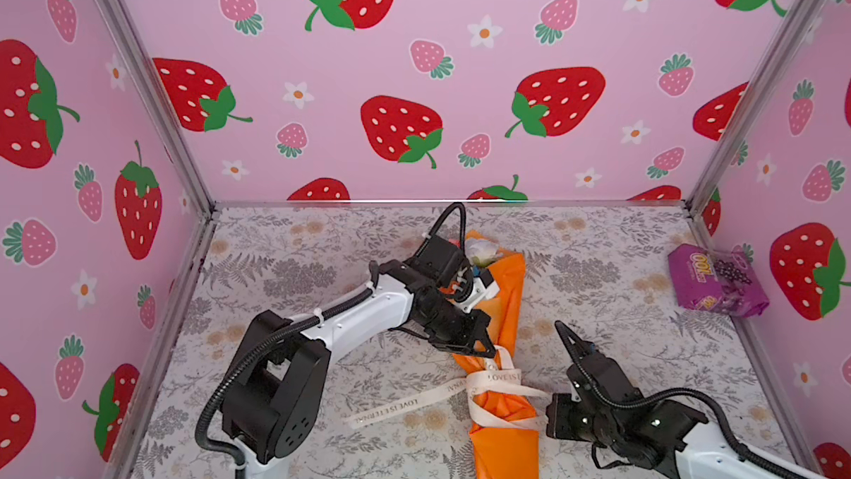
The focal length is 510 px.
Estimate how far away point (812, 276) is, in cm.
90.0
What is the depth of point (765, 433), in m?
0.889
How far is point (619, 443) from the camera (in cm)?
63.8
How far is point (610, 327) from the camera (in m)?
1.027
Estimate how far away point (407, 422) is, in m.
0.902
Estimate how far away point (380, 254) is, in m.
1.151
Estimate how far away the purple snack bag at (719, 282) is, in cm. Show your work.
Edges: (717, 313), (721, 250)
Physical span ≈ 13.3 cm
Apparent span = √((721 − 717)² + (313 − 250)²) = 63 px
Distance = focal length × physical span / apparent span = 510 × 13.3 / 63 = 107.7 cm
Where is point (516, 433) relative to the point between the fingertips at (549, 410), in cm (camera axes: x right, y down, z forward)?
-6.0, 2.7, -3.1
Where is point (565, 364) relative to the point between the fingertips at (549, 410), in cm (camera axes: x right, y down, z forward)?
5.8, -5.3, 11.2
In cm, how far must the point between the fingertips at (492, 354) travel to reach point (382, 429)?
23.5
